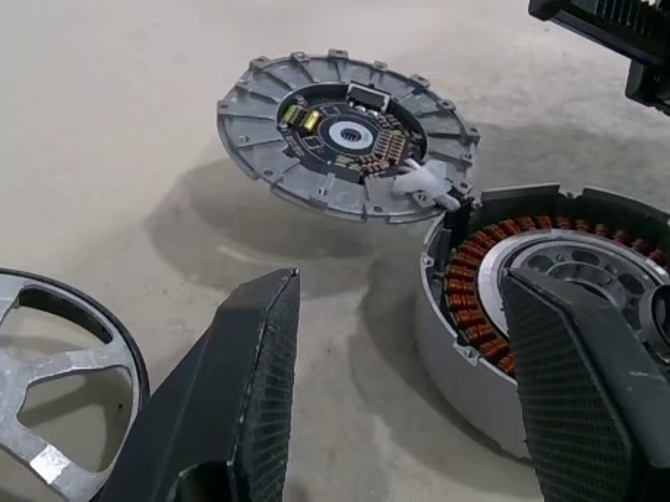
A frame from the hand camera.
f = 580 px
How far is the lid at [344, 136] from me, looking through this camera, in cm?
19.1 centimetres
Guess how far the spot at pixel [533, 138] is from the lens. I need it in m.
0.268 metres
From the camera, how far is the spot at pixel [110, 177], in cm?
23.5 centimetres
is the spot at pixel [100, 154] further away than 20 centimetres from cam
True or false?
True
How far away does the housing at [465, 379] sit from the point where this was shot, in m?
0.138 metres
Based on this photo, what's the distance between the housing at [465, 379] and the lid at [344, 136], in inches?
3.6 inches
